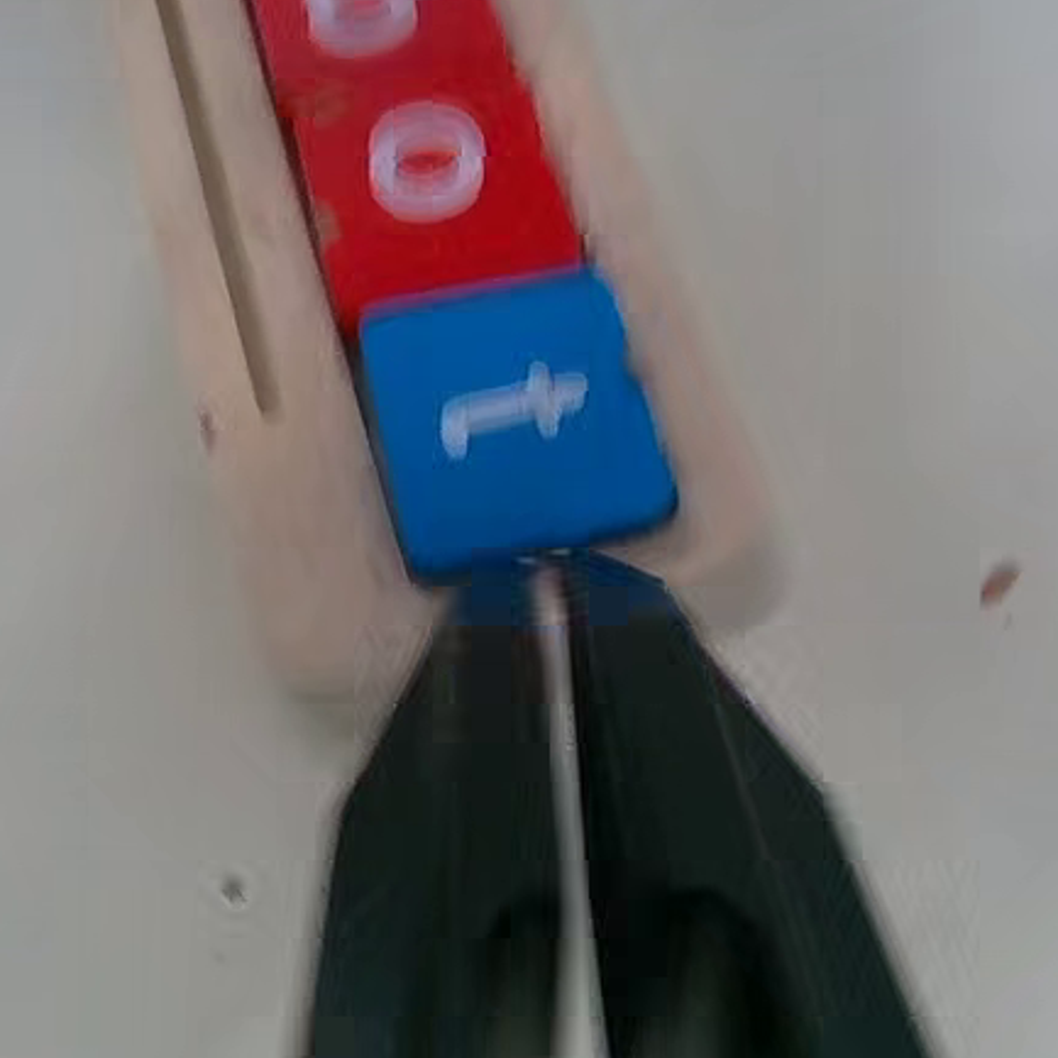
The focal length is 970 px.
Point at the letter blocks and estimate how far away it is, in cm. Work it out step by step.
Position in the image: (463, 289)
Endpoints: (321, 260), (565, 191)
Size in the image = sqrt((565 - 321)^2 + (260 - 191)^2) = 254 px
Physical size: about 3.1 cm
Distance = focal length * physical size / size in the image = 970 * 3.1 / 254 = 11.8 cm
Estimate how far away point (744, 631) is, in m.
0.109
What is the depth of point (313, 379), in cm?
11.0
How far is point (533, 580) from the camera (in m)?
0.092
